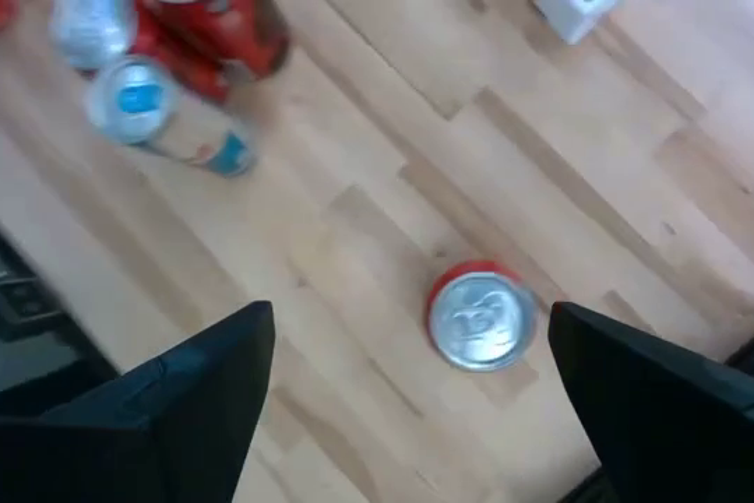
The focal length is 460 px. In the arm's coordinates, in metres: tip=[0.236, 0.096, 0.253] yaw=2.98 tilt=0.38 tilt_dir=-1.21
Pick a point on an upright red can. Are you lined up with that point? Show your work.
Upright red can: pixel (483, 317)
Where the gripper would land: (452, 274)
Offset right in the image ≈ 0.017 m
Offset up in the image ≈ -0.024 m
Image right, in the arm's axes = (cos(yaw), sin(yaw)) = (cos(2.98), sin(2.98)) = (-0.987, 0.161)
Image up, in the arm's axes = (-sin(yaw), cos(yaw)) = (-0.161, -0.987)
Move = offset right × image right + offset up × image up = 0.017 × (-0.987, 0.161) + (-0.024) × (-0.161, -0.987) = (-0.013, 0.026) m
Goal = tip + move = (0.236, 0.096) + (-0.013, 0.026) = (0.223, 0.122) m
Length of the move = √((-0.013)² + 0.026²) = 0.029 m
Lined up (within 0.02 m)? 0.029 ≥ 0.02, so no
